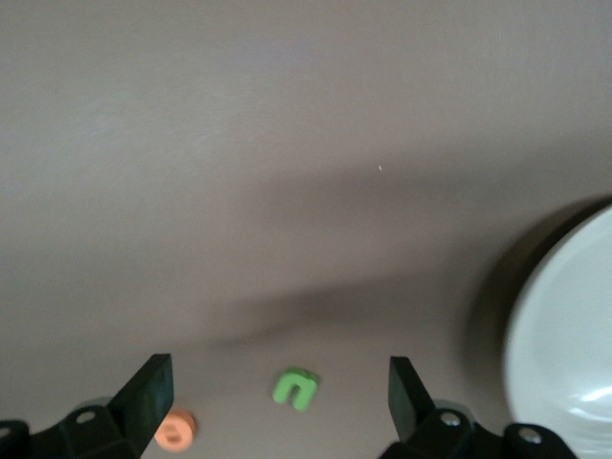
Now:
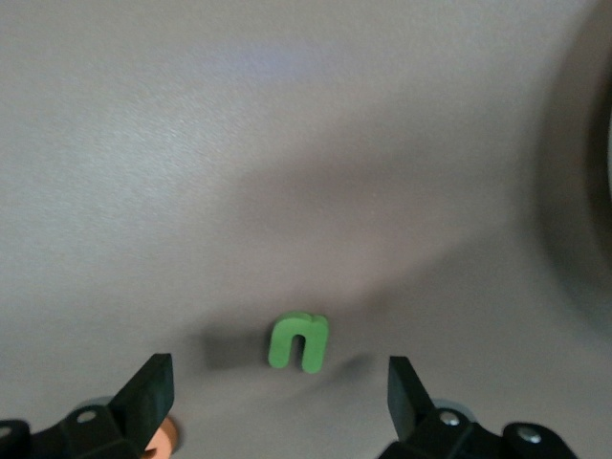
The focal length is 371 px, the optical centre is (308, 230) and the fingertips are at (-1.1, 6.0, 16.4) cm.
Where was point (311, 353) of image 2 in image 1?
[303, 398]
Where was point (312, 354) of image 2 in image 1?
[303, 398]
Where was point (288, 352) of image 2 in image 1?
[287, 394]
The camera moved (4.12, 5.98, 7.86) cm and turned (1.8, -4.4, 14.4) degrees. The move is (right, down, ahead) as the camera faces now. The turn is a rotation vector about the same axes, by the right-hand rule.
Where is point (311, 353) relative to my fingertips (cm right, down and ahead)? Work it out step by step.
Same point in image 1: (303, 398)
Lens distortion: small
Corrected for the turn = (303, 398) rotated by (-1.8, 4.4, -14.4) degrees = (376, 406)
Shift in x = 376 - 311 = 65 px
Pixels from centre = 376 - 308 = 68 px
Depth = (focal length * move right - pixels from centre * move ahead) / shift = (371 * 4.12 - 68 * 7.86) / 65 = (1528.52 - 534.48) / 65 = 994.04 / 65 = 15.3 cm
Right of the camera = (x - centre x) * depth / focal length = (311 - 308) * 15.3 / 371 = 0.1 cm
Down from the camera = (y - centre y) * depth / focal length = (353 - 230) * 15.3 / 371 = 5.1 cm
From the fingertips = (right, down, depth) - fingertips = (0.1, 5.1, 15.3) - (-1.1, 6.0, 16.4) = (1.2, -0.9, -1.1) cm
Between the fingers? maybe
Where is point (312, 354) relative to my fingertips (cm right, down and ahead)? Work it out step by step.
Same point in image 1: (303, 398)
Lens distortion: small
Corrected for the turn = (303, 398) rotated by (-1.8, 4.4, -14.4) degrees = (376, 406)
Shift in x = 376 - 312 = 64 px
Pixels from centre = 376 - 308 = 68 px
Depth = (focal length * move right - pixels from centre * move ahead) / shift = (371 * 4.12 - 68 * 7.86) / 64 = (1528.52 - 534.48) / 64 = 994.04 / 64 = 15.5 cm
Right of the camera = (x - centre x) * depth / focal length = (312 - 308) * 15.5 / 371 = 0.2 cm
Down from the camera = (y - centre y) * depth / focal length = (354 - 230) * 15.5 / 371 = 5.2 cm
From the fingertips = (right, down, depth) - fingertips = (0.2, 5.2, 15.5) - (-1.1, 6.0, 16.4) = (1.3, -0.8, -0.9) cm
Between the fingers? yes
